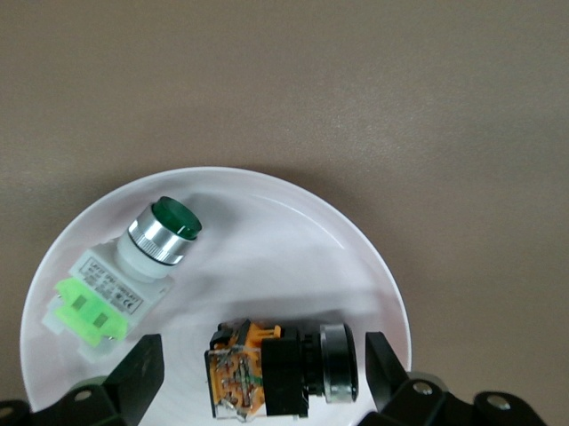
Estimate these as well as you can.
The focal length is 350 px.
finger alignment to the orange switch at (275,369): 0.2 inches right, 0.3 inches down
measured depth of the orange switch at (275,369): 6.0 inches
